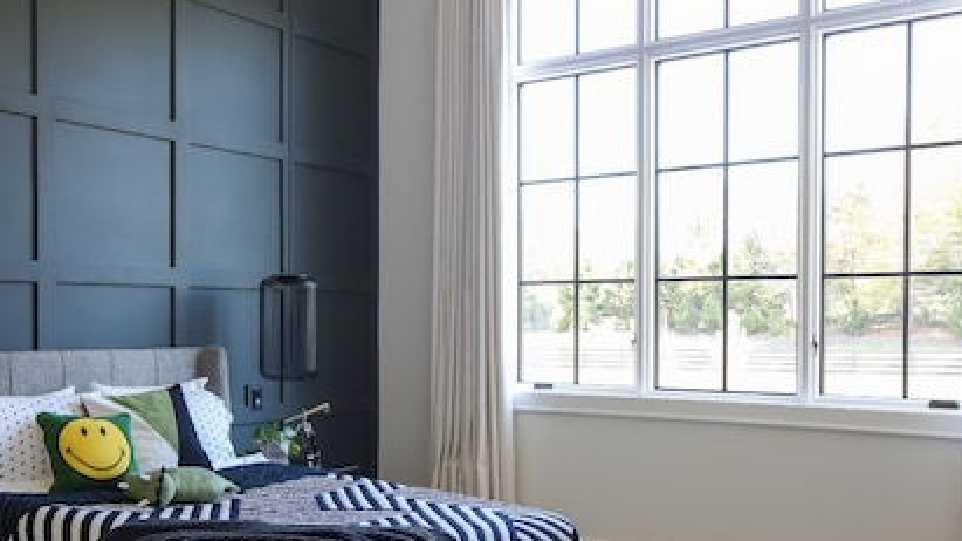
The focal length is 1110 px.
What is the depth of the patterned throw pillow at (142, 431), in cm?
374.4
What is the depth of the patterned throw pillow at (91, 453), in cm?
342.0
